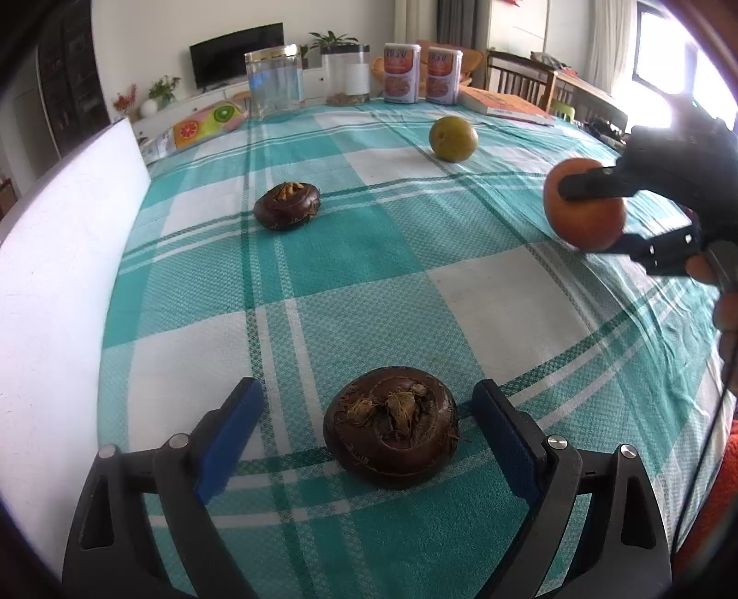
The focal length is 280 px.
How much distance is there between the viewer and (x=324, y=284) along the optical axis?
0.496 ft

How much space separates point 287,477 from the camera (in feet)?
0.306

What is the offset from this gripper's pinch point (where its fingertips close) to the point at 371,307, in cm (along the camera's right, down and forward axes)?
(0.3, -3.3, 1.1)

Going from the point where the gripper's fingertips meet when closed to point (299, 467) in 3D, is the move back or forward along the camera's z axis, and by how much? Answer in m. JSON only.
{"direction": "back", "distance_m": 0.035}

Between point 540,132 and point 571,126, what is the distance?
307mm

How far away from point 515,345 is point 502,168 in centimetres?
21.7

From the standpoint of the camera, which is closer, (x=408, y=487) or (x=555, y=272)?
(x=408, y=487)

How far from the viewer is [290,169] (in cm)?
23.9

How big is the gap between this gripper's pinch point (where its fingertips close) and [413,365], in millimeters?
24

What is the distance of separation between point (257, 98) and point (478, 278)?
17.42 inches

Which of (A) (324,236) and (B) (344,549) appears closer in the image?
(B) (344,549)

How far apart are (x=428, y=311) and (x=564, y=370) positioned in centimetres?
7.9

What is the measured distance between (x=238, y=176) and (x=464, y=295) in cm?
23.5

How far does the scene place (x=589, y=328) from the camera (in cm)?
13.0

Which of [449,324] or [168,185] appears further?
[168,185]

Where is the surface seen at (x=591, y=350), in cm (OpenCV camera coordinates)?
(12.6, 2.6, 12.1)

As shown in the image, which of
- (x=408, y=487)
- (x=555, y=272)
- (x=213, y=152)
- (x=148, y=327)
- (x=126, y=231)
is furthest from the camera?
(x=213, y=152)

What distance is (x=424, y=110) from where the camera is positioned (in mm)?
386

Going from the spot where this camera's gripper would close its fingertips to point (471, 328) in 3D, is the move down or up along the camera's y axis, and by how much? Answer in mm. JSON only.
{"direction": "up", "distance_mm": 23}

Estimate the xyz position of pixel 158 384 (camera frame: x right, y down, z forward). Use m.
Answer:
(-0.105, 0.040, 0.113)

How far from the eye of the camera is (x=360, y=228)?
18.0 centimetres

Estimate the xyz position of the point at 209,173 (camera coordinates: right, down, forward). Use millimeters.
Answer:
(-170, -144, 252)

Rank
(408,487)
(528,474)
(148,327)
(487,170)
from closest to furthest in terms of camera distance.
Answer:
(528,474)
(408,487)
(148,327)
(487,170)

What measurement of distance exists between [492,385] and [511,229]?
5.20 inches

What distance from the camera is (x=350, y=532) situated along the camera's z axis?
0.080m

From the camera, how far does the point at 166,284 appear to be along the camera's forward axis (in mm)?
154

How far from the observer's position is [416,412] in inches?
3.37
